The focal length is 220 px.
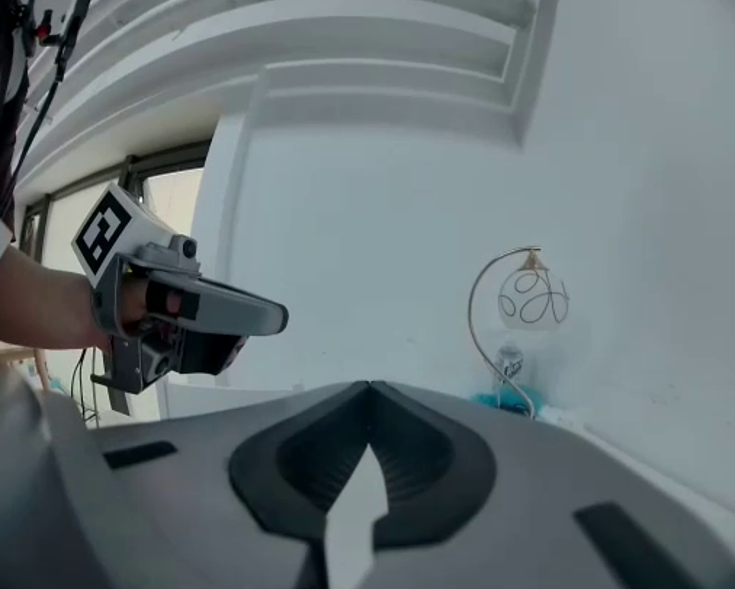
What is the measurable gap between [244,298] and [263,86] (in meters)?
0.899

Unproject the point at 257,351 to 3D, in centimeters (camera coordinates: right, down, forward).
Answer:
(-30.3, 16.0, 56.7)

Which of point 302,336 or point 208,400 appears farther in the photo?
point 302,336

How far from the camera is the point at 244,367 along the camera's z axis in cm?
56.7

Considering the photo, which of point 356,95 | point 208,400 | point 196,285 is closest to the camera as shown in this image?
point 196,285

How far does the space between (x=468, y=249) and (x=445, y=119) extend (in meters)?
0.445

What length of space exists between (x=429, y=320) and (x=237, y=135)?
803 mm

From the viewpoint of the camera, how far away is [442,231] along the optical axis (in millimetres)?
570

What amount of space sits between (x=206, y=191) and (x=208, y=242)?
0.532 ft

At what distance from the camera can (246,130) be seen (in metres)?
0.540

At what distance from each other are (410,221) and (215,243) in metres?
0.543

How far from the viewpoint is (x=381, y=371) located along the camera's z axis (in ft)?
1.875

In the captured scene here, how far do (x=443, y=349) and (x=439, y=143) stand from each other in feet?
2.018

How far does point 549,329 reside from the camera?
1.657 ft

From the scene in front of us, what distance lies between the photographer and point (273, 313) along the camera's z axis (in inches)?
6.01

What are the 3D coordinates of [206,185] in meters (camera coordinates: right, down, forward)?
(-0.484, -0.320, 0.523)

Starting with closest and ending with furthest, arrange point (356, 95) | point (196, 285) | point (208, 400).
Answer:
1. point (196, 285)
2. point (208, 400)
3. point (356, 95)

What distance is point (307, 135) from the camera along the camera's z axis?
0.565m

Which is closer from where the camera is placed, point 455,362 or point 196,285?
point 196,285

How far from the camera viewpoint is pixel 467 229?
0.571 meters

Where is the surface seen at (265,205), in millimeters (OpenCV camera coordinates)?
(-296, -252, 566)

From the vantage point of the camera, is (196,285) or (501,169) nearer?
(196,285)

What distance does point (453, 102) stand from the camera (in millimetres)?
572
